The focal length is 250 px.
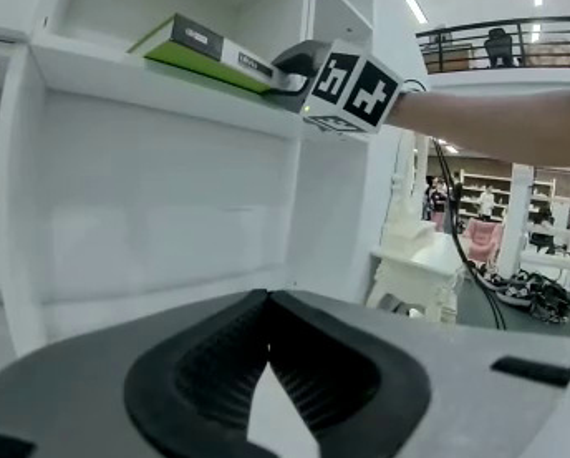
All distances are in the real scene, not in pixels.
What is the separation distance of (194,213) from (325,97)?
45.3 cm

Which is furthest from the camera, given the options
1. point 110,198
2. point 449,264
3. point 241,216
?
point 449,264

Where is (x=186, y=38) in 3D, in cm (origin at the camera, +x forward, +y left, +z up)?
(19.8, 10.2, 19.2)

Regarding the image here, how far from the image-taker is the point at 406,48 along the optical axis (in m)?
1.297

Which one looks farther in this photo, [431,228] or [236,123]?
[431,228]

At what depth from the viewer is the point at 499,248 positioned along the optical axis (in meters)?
3.321

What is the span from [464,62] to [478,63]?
0.247 m

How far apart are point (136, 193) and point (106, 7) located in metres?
0.390

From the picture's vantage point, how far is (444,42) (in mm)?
3009

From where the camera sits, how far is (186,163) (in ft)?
1.742

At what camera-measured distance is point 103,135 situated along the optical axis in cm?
38.9

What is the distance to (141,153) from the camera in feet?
1.488

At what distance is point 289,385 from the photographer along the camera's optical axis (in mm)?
103

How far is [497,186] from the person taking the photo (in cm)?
422.2

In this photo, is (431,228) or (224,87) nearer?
(224,87)

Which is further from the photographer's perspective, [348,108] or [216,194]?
[216,194]

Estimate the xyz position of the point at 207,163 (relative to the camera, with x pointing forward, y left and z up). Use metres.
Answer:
(0.571, 0.187, 0.154)

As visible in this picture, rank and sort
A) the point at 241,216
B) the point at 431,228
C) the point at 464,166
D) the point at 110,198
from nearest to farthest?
the point at 110,198
the point at 241,216
the point at 431,228
the point at 464,166

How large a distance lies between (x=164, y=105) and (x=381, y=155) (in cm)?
112.6

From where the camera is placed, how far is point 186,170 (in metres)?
0.536

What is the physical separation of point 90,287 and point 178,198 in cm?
27.4

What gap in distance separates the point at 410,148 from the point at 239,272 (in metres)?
1.352

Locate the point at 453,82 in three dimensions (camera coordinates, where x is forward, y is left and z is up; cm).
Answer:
(302.2, -264.5, 211.2)
